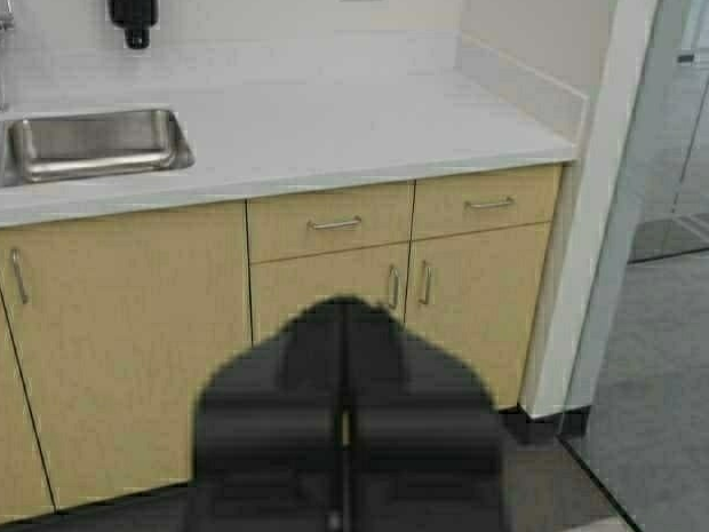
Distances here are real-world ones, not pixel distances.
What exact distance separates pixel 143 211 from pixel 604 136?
878 millimetres

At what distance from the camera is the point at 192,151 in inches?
55.81

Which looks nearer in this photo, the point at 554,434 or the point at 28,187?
the point at 28,187

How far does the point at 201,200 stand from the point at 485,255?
61.2 cm

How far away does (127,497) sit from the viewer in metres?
1.609

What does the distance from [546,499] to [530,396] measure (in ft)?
0.793

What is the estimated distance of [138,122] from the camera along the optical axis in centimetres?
163.2

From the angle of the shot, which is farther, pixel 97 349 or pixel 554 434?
pixel 554 434

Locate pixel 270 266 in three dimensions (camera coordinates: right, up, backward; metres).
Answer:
(-0.157, 0.000, -1.430)

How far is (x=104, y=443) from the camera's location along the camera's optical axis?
1.506m

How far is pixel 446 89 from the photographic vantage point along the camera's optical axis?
5.883 feet

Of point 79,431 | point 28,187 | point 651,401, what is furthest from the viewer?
point 651,401

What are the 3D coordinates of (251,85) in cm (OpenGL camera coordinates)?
(-24.0, 42.1, -178.5)

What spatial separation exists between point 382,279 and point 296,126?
0.357 metres

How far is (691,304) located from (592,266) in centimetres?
99.7

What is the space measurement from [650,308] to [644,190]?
3.206 feet

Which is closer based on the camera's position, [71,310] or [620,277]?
[71,310]

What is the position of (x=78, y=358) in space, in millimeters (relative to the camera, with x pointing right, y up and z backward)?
(-510, -171, -1401)

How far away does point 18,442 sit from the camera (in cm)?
144.3

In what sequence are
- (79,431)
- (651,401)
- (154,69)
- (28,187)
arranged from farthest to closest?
1. (651,401)
2. (154,69)
3. (79,431)
4. (28,187)

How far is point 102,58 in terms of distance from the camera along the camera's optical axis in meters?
1.659

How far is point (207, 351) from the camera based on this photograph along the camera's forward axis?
1.482m

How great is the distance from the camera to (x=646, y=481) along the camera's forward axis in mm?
1769
